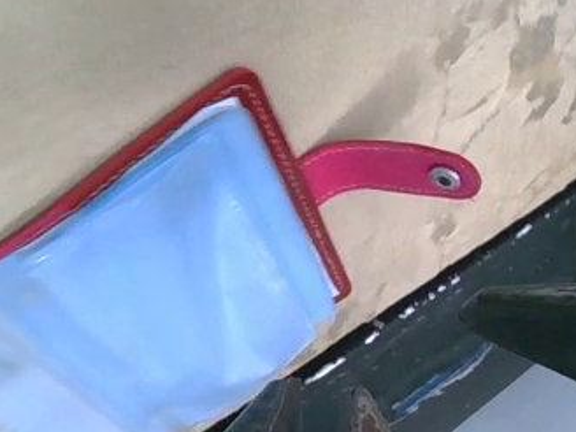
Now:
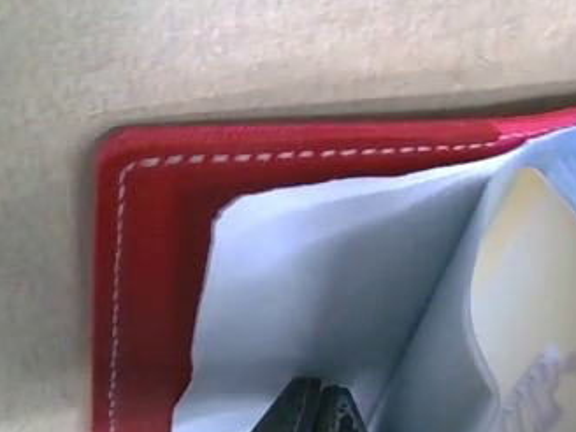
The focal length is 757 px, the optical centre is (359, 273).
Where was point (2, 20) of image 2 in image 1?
out of view
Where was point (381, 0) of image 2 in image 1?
out of view
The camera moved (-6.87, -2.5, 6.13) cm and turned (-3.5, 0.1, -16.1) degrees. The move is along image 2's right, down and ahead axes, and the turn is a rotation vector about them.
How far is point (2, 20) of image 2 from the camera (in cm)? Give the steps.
Match in image 1: out of view, so can't triangulate
Estimated depth ≈ 7.6 cm
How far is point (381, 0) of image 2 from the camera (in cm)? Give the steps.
Match in image 1: out of view, so can't triangulate
Estimated depth ≈ 9.8 cm
